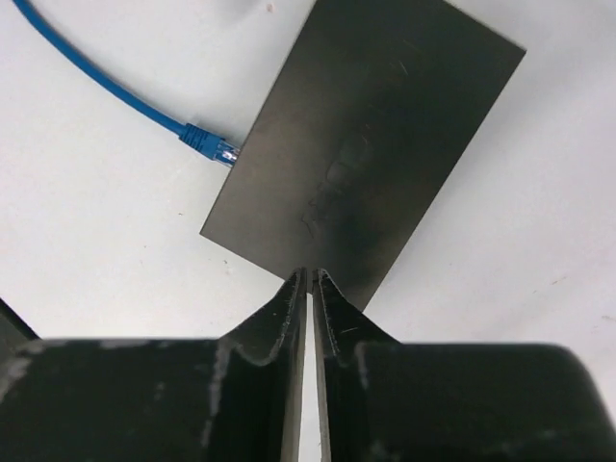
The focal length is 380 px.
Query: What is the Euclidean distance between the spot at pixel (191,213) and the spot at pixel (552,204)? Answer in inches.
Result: 8.6 in.
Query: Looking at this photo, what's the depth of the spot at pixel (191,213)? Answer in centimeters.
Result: 23.5 cm.
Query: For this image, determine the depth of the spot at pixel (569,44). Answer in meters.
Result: 0.206 m.
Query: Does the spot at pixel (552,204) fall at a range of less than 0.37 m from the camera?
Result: Yes.
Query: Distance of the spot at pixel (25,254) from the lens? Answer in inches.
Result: 9.6 in.
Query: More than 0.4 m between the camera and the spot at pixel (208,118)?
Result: No.
